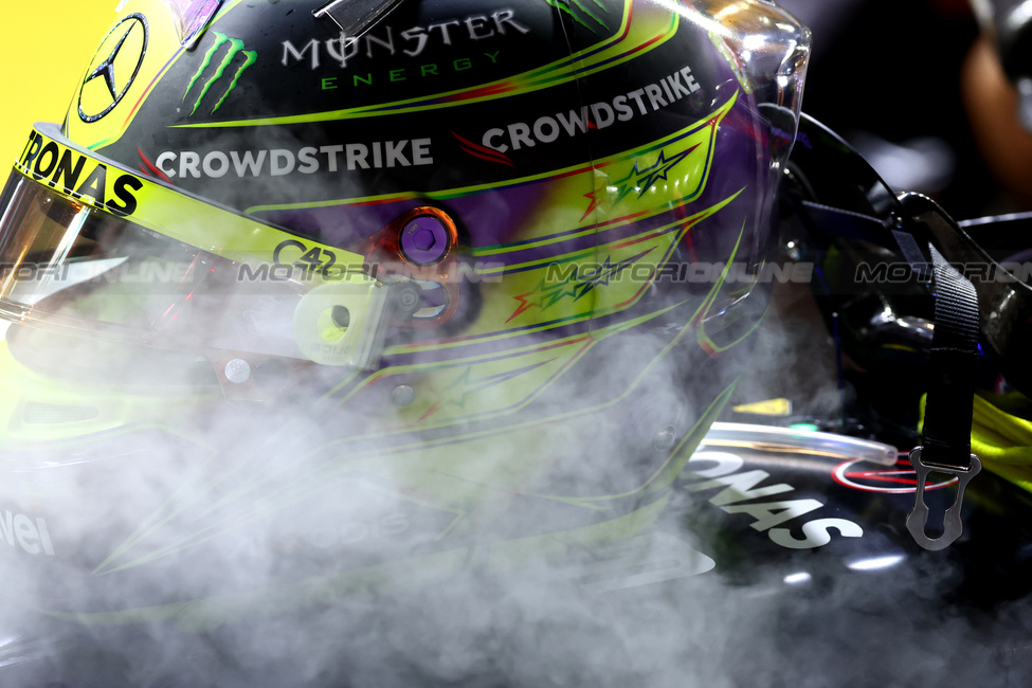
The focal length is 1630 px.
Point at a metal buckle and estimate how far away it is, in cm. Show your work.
Position in the image: (925, 508)
Edge pixels: (929, 550), (945, 466)
Size in pixels = sqrt((945 - 929)^2 + (550 - 466)^2) = 86 px
Physical size ≈ 3.4 cm
Distance = focal length * physical size / size in pixels = 1630 * 3.4 / 86 = 64.4 cm
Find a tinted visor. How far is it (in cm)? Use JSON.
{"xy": [160, 284], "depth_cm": 59.5}
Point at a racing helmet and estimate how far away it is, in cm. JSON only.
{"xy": [380, 240], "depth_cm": 58.5}
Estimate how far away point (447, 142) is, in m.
0.581
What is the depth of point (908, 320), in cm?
72.7
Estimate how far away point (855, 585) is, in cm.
63.2
